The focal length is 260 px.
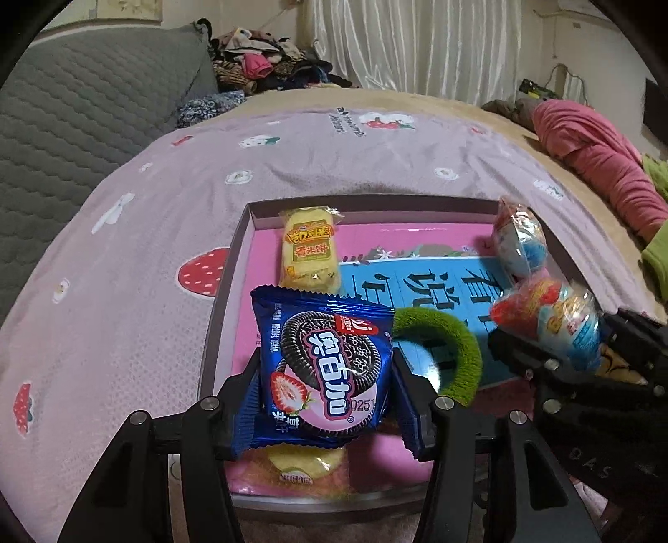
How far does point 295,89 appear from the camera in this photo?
1057 mm

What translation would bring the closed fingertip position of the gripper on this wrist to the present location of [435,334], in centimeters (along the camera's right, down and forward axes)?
(6.4, -0.5, 1.5)

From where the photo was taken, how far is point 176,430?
0.06 metres

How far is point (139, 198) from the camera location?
0.948 feet

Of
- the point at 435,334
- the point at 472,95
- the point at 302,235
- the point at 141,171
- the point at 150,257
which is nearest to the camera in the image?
the point at 435,334

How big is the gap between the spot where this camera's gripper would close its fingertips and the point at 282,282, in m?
0.07

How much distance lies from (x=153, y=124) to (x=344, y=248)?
2.881ft

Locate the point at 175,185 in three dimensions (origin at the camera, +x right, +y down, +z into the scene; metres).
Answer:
(-0.222, -0.144, 0.302)

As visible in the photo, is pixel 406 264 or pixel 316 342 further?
pixel 406 264

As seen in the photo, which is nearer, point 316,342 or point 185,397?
point 316,342

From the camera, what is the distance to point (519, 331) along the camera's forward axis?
0.11m

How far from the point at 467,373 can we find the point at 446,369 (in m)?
0.02

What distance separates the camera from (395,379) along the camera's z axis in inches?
3.70

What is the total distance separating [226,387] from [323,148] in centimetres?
36.4

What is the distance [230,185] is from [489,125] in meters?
0.90

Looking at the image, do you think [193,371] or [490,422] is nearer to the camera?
[490,422]

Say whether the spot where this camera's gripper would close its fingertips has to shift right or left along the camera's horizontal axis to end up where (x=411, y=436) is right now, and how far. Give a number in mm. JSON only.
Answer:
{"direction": "right", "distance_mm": 26}

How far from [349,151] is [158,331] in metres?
0.33

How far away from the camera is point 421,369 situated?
5.75 inches

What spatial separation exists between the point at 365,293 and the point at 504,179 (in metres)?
0.32

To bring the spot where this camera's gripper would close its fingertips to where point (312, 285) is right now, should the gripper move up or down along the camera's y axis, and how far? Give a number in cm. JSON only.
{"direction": "up", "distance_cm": 3.6}

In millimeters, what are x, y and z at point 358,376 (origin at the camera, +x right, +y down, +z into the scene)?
(11, 34, 92)

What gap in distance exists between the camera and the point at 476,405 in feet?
0.42

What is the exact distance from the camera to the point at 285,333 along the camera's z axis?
98mm

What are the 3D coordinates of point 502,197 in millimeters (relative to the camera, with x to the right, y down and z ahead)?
(158, -81, 188)

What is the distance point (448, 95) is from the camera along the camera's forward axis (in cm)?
180.5

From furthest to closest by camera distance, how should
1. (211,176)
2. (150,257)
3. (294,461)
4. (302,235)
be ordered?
(211,176)
(150,257)
(302,235)
(294,461)
